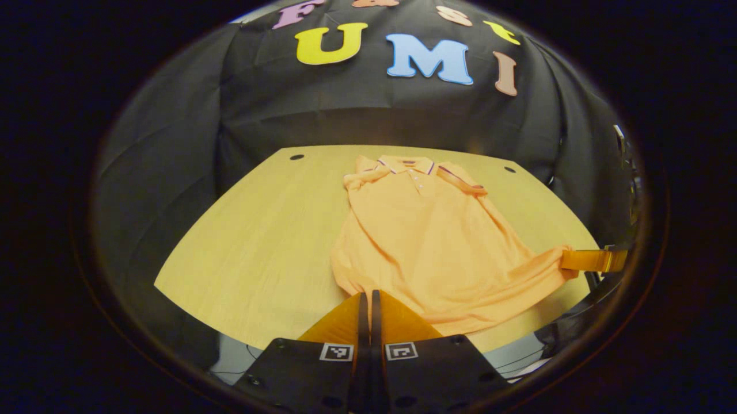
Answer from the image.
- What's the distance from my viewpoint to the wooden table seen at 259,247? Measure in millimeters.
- roughly 294 millimeters
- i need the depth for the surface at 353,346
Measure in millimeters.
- roughly 66 millimeters
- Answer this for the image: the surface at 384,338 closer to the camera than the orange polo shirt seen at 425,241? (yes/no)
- yes
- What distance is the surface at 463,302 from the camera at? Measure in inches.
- roughly 7.8 inches
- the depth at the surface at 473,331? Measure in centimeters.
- roughly 15.6 centimeters
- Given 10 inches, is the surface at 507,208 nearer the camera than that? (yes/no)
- no
